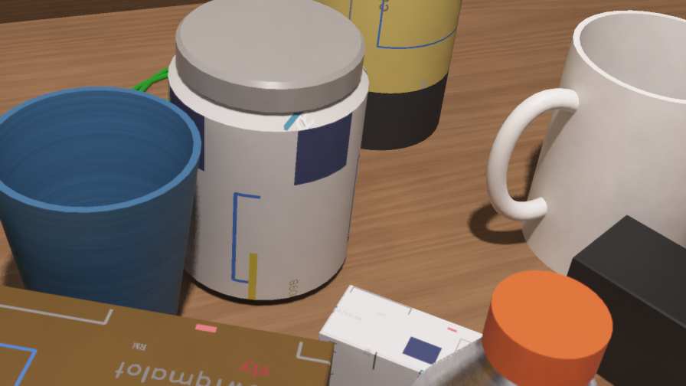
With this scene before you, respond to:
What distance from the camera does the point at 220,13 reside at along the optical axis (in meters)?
0.403

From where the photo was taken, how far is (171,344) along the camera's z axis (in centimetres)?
31.6

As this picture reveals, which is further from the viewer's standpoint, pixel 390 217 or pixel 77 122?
pixel 390 217

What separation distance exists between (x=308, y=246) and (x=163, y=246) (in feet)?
0.274

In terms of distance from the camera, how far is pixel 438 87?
53.8 cm

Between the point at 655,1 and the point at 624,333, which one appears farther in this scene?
the point at 655,1

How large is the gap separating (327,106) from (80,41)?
291 mm

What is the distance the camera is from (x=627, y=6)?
729 mm

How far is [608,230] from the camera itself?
419mm

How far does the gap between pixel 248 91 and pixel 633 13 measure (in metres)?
0.213

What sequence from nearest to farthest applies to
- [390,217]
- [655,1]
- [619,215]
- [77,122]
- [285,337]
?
[285,337] < [77,122] < [619,215] < [390,217] < [655,1]

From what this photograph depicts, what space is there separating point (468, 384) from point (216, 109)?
18.0cm

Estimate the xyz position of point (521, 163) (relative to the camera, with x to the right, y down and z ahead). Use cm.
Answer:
(10.7, -1.8, 54.7)

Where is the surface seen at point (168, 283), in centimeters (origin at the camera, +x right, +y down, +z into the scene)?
(-7.1, 3.7, 37.3)

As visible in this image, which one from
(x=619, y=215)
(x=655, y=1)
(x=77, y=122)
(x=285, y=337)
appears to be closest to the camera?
(x=285, y=337)

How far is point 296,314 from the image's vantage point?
433mm

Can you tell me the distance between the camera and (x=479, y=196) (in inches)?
20.39

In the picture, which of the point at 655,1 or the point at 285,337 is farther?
the point at 655,1

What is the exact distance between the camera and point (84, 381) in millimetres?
300

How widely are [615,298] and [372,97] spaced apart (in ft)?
0.620

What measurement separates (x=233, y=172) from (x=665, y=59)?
9.32 inches

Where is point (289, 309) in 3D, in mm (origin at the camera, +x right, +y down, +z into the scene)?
(-26, 55, 435)

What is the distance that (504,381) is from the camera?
0.754ft
